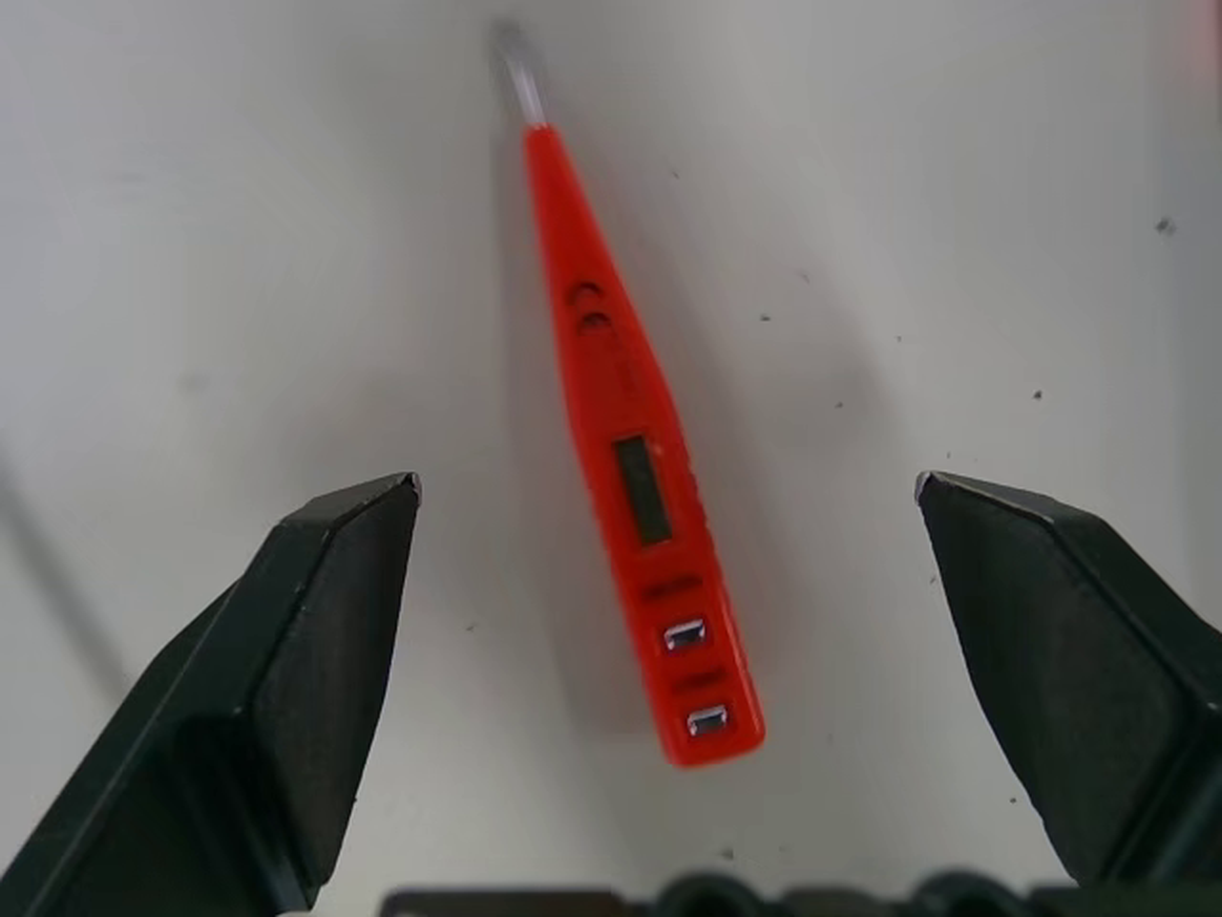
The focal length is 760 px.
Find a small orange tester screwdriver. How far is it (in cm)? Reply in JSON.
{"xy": [617, 396], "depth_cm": 11.6}
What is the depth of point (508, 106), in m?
0.117
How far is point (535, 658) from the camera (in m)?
0.124
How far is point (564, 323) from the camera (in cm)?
11.6
